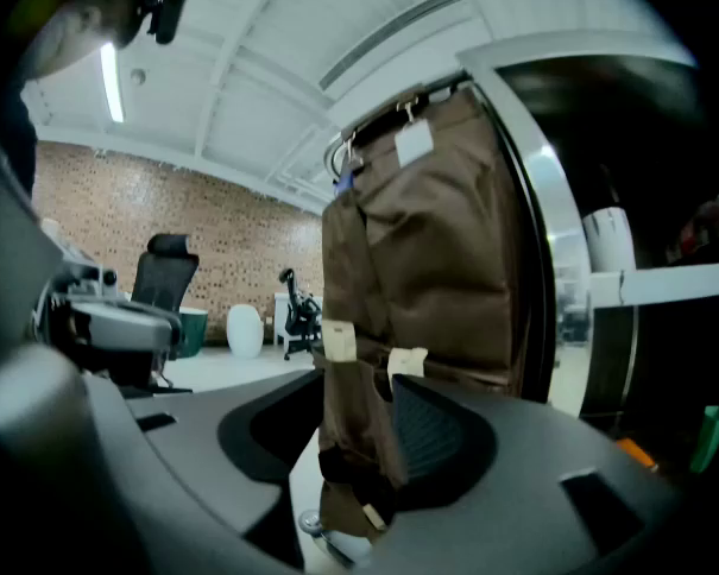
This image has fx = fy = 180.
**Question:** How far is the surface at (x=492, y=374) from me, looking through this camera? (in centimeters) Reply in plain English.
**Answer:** About 11.6cm.

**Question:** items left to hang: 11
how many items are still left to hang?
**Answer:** there are 11 items left to hang.

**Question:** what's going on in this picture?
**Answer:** a wide-angle view from a gripper shows a brown fabric item hanging on a metal frame in a room with office chairs and a brick-patterned wall.

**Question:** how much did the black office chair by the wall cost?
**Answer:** can't tell from a photo

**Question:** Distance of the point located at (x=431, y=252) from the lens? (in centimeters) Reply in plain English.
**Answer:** The point located at (x=431, y=252) sits about 12.3cm away.

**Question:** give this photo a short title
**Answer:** brown fabric hanging in an office

